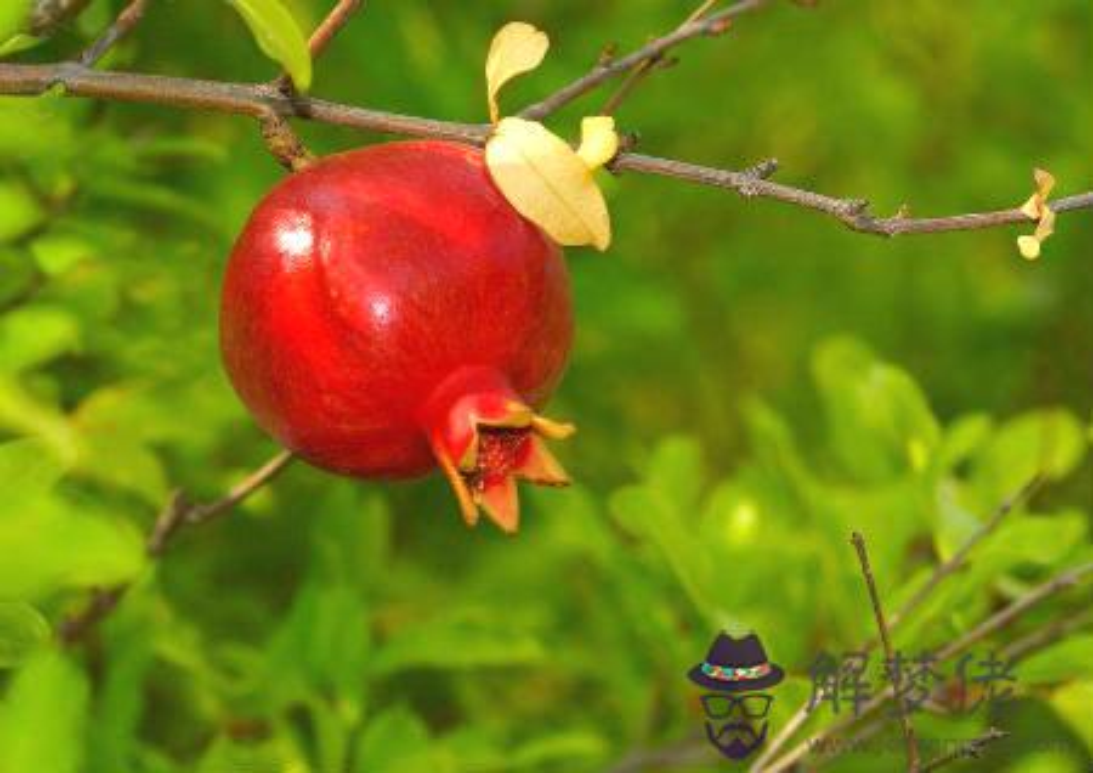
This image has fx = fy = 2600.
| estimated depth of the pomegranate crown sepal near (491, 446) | 610 mm |
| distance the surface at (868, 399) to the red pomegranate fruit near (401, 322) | 360 mm |
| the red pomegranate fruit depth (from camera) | 570 mm |
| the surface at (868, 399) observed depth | 900 mm |
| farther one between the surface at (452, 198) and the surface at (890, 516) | The surface at (890, 516) |
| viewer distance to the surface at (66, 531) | 545 mm |
